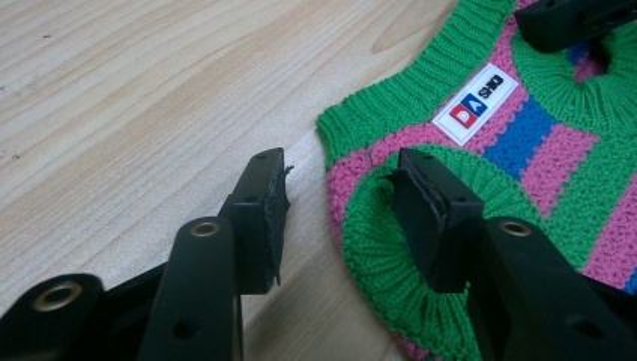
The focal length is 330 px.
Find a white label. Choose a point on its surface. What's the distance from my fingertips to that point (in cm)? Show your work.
Where the fingertips would meet: pixel (347, 186), depth ≈ 11.2 cm
White label: pixel (481, 98), depth ≈ 12.5 cm
Ahead = object depth − fingertip depth = 12.5 − 11.2 = 1.3 cm
Right of the fingertips ≈ 5.3 cm
Down from the fingertips ≈ -3.4 cm
Total distance = √(ahead² + right² + down²) = √(1.3² + 5.3² + (-3.4)²) = 6.4 cm
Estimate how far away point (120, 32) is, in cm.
13.4
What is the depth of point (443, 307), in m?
0.086
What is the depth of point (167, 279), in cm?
5.7
